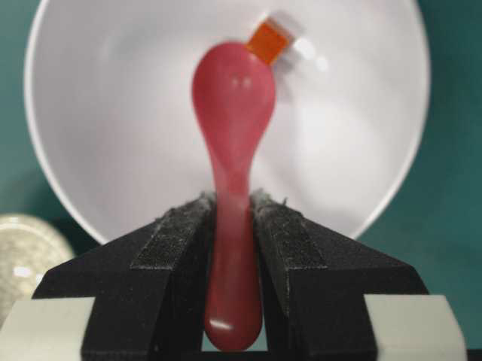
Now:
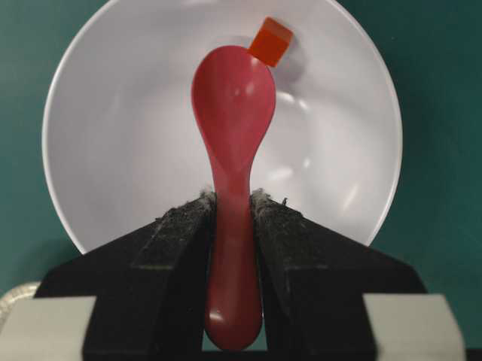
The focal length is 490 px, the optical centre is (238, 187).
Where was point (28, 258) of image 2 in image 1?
[13, 185]
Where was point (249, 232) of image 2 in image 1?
moved
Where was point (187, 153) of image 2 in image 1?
[188, 95]
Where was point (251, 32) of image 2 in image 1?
out of view
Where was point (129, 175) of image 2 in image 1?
[123, 114]
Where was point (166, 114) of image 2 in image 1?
[167, 49]
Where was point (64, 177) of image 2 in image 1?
[49, 113]
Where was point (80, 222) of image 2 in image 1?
[65, 164]
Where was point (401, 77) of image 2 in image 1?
[433, 33]
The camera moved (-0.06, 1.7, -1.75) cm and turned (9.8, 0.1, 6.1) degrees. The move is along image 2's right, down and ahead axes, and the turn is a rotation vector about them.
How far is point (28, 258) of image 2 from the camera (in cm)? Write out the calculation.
In image 1: (13, 185)
Lens distortion: small
Without the rotation = (13, 185) rotated by (-9.8, -0.1, -6.1) degrees = (13, 294)
Disparity in y = 294 − 258 = 36 px
Pixels from centre = 294 − 187 = 107 px
Depth = (focal length × move down − pixels from centre × move ahead) / disparity = (490 × 1.7 − 107 × (-1.75)) / 36 = (833 − (-187.25)) / 36 = 1020.25 / 36 = 28.3 cm
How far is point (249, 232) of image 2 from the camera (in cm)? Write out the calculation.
In image 1: it moved, so can't triangulate
Depth by eye ≈ 13.8 cm
